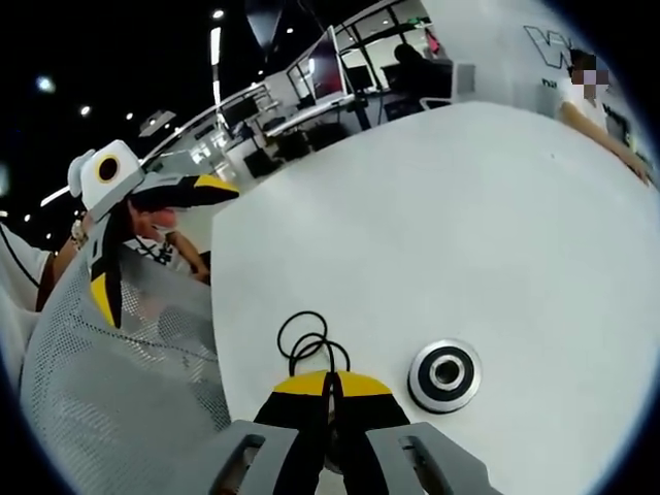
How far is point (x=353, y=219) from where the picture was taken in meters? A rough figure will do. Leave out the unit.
0.25
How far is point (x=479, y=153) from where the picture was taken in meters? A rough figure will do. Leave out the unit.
0.27
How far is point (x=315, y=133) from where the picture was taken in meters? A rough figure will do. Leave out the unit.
2.35
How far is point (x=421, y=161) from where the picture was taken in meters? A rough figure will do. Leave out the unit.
0.30
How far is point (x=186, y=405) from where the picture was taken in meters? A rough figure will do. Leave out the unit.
0.13
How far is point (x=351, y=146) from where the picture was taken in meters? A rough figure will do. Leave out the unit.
0.46
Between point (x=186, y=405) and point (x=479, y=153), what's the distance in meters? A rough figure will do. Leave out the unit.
0.51
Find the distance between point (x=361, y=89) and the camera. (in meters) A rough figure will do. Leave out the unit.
1.91
